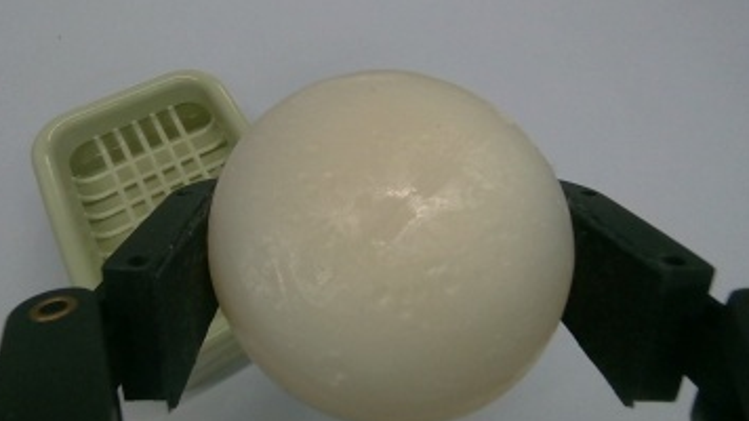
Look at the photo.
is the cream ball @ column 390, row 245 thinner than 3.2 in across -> yes
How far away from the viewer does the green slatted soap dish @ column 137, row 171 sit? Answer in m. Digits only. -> 0.202
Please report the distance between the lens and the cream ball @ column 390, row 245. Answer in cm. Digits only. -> 6.9
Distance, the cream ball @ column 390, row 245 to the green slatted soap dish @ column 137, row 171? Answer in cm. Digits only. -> 16.3
